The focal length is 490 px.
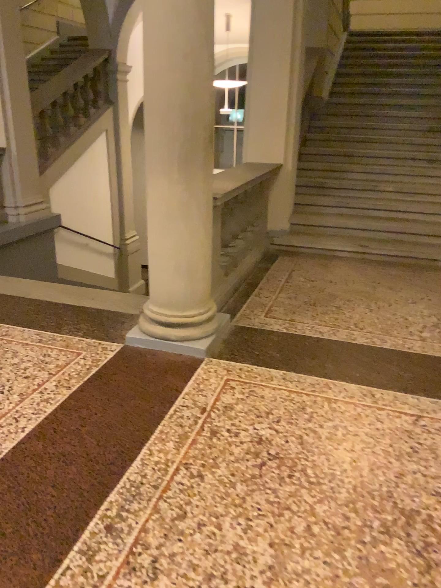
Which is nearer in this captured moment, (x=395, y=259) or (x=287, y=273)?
(x=287, y=273)

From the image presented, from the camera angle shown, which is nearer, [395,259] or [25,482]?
[25,482]

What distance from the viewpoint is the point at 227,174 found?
367 cm

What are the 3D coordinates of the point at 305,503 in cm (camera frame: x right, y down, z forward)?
(32, 81, 182)

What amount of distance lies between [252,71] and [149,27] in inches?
96.0

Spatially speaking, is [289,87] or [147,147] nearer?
[147,147]

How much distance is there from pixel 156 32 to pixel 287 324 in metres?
1.94

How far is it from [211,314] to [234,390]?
1.91 feet

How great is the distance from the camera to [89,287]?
151 inches

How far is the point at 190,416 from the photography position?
2330 mm

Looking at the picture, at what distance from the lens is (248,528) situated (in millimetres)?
1708

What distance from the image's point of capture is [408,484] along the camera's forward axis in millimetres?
1933

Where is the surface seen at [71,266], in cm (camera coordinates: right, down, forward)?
(-116, -16, 379)

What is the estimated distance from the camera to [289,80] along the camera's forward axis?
466 centimetres

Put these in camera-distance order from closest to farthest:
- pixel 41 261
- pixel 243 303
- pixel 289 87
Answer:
1. pixel 243 303
2. pixel 41 261
3. pixel 289 87

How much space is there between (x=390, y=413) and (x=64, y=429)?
5.09ft

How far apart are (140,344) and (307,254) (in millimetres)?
2479

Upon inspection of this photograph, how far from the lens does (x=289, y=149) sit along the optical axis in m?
4.87

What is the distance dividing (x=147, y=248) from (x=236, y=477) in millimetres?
1404

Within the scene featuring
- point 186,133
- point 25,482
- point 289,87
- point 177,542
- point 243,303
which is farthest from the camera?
point 289,87

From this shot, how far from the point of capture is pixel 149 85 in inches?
98.6

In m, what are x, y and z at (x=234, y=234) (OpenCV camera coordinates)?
(0.12, -0.43, 3.95)

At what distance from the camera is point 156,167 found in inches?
103
